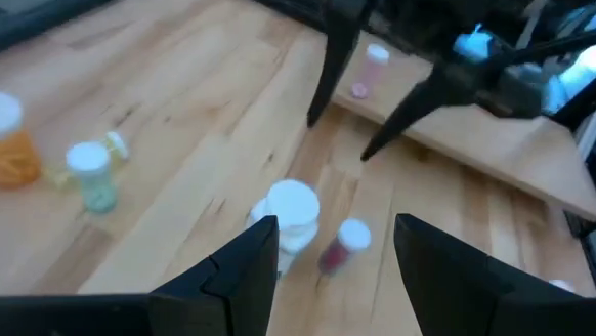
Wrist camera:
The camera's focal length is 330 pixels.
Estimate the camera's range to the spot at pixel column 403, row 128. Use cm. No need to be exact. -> 22
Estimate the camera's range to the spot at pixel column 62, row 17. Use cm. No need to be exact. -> 41
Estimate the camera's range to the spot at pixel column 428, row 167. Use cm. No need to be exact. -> 44
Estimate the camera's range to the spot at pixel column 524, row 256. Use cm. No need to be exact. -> 39
